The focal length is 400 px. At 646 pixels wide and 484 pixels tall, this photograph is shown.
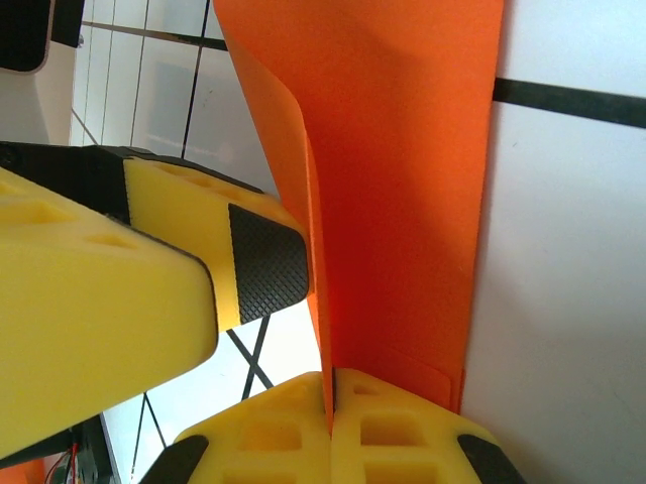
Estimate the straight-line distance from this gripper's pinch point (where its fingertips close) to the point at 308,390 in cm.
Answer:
1.5

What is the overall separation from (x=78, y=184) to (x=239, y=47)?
6.7 centimetres

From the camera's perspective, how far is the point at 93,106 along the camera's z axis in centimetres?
38.2

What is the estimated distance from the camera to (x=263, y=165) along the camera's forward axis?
0.135m

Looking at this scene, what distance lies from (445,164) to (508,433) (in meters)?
0.050

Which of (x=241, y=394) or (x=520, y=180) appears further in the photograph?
(x=241, y=394)

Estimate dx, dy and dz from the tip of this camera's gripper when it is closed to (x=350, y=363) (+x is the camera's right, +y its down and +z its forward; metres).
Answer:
(0.005, -0.006, 0.004)

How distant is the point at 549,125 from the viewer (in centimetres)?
6.5

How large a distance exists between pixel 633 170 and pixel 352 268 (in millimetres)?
57

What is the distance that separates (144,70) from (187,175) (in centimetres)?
17.5

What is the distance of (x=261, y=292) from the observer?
0.094 meters

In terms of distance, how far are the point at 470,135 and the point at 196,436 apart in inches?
2.80

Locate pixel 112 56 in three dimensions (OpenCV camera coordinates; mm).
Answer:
(-170, -154, 320)

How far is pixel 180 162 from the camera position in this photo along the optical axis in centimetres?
12.5

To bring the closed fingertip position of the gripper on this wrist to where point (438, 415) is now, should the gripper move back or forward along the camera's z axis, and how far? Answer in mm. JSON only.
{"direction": "back", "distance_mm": 24}

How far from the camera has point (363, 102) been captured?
0.092 meters

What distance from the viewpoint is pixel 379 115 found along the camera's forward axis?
89 mm

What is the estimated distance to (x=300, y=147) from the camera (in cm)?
10.9

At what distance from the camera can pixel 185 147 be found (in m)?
0.192

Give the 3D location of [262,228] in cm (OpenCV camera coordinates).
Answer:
(-1.4, -0.4, 9.2)

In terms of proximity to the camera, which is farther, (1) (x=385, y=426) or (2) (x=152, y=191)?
(2) (x=152, y=191)

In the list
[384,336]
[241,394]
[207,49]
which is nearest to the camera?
[384,336]

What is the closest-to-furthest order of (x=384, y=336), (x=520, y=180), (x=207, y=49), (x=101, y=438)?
(x=520, y=180), (x=384, y=336), (x=207, y=49), (x=101, y=438)

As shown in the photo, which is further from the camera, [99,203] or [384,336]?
[99,203]

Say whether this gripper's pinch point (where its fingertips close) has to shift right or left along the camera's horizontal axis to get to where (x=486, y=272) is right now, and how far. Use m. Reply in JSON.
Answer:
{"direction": "right", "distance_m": 0.028}

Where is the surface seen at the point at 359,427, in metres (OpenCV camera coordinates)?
(0.006, 0.031, 0.067)

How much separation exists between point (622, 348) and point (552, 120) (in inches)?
1.44
